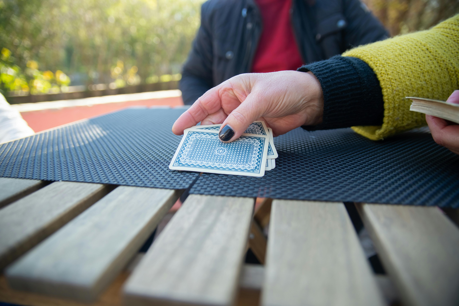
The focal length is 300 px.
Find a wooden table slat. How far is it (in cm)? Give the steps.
Pixel: (92, 245)
Edge pixels: (17, 289), (174, 190)
Span in pixels = sqrt((174 - 17)^2 + (289 - 190)^2) = 186 px
True span ≈ 11.5 cm
Distance = focal length * true span / span in pixels = 300 * 11.5 / 186 = 18.5 cm
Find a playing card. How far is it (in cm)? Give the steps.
Pixel: (221, 153)
Edge pixels: (175, 151), (266, 155)
Span in pixels = sqrt((266 - 175)^2 + (155 - 151)^2) = 91 px
True span ≈ 9.0 cm
Distance = focal length * true span / span in pixels = 300 * 9.0 / 91 = 29.7 cm
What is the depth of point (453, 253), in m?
0.180
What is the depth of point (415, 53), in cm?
32.6
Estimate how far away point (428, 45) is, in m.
0.327
